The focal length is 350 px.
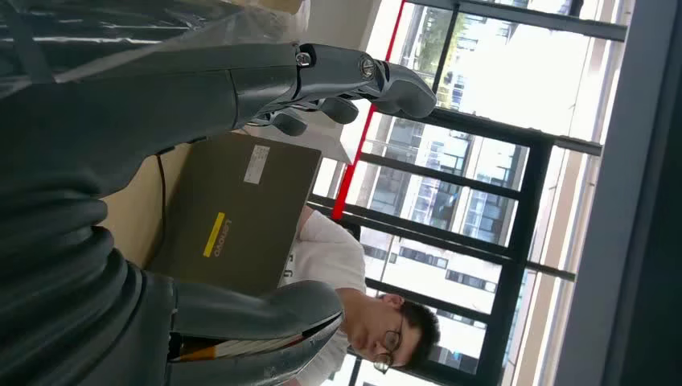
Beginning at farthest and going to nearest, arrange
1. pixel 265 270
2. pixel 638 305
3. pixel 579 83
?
pixel 579 83, pixel 638 305, pixel 265 270

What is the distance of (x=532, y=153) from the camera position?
249.9cm

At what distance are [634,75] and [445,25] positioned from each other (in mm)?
1385

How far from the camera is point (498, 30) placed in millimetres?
2824

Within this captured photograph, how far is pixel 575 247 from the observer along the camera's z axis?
2.591m

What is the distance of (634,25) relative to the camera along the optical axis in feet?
7.901

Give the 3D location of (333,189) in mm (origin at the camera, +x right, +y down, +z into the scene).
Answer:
(-73, -10, 2970)

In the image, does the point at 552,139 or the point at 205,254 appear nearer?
the point at 205,254

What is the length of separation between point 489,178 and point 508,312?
38.52 inches

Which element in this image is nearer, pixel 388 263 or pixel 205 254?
pixel 205 254

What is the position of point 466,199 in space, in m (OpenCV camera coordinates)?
(0.946, 0.065, 2.625)

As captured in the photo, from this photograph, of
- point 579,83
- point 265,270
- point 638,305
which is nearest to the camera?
point 265,270

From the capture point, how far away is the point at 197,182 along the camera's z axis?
55.0cm

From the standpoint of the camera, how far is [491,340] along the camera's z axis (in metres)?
2.469

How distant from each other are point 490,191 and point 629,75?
1203 millimetres

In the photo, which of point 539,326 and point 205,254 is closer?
point 205,254

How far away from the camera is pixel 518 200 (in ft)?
8.220

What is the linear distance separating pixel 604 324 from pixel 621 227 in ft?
2.057

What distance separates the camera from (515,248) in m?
2.488

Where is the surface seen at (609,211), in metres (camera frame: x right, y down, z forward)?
(1.752, 0.135, 2.251)

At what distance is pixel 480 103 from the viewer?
2.777 metres

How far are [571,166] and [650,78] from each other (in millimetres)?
738

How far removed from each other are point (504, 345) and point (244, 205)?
2556 mm
